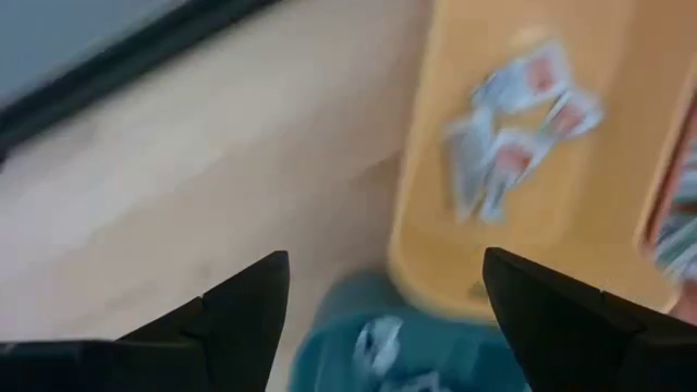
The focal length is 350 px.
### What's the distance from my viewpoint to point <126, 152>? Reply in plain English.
Point <126, 152> appears at a camera distance of 225mm.

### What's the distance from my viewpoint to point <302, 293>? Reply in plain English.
Point <302, 293> appears at a camera distance of 247mm.

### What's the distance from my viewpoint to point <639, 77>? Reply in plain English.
Point <639, 77> appears at a camera distance of 206mm.

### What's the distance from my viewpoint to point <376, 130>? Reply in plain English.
Point <376, 130> appears at a camera distance of 224mm.

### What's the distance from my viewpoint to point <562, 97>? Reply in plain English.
Point <562, 97> appears at a camera distance of 219mm.

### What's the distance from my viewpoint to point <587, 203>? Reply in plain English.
Point <587, 203> appears at a camera distance of 224mm.

